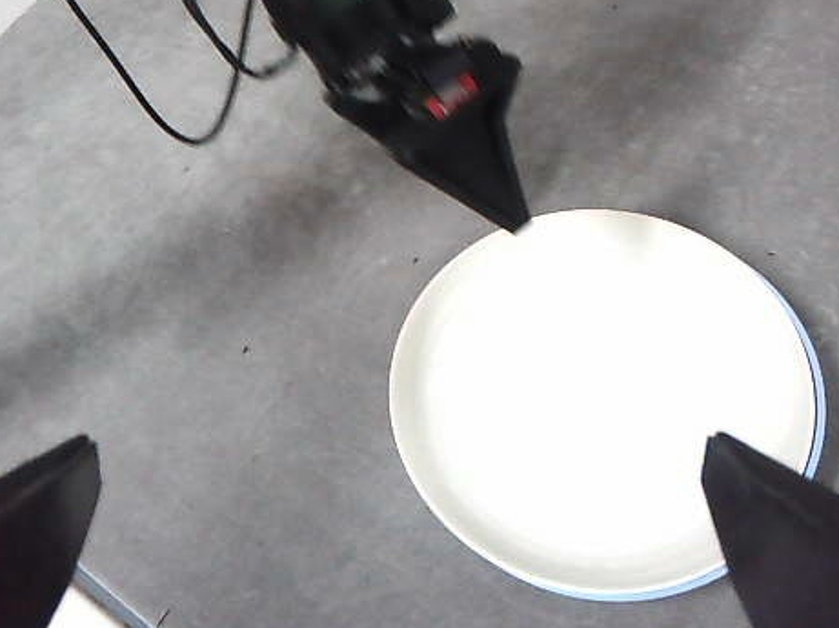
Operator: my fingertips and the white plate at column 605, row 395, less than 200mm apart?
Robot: no
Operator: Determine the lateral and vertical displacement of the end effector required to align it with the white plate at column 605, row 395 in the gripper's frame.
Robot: right 105mm; down 146mm
